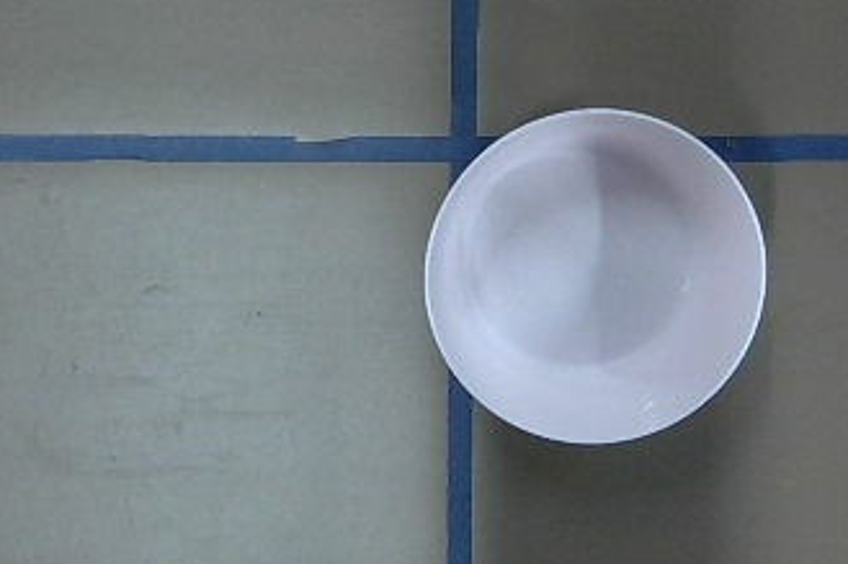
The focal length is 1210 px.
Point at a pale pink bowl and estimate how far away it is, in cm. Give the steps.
Location: (594, 276)
Opposite edges: (426, 276), (769, 276)
Apparent span = 769 − 426 = 343 px
True span ≈ 12.1 cm
Depth = focal length × true span / apparent span = 1210 × 12.1 / 343 = 42.7 cm
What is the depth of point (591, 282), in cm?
45.6
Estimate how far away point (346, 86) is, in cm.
45.0
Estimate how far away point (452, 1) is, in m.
0.444
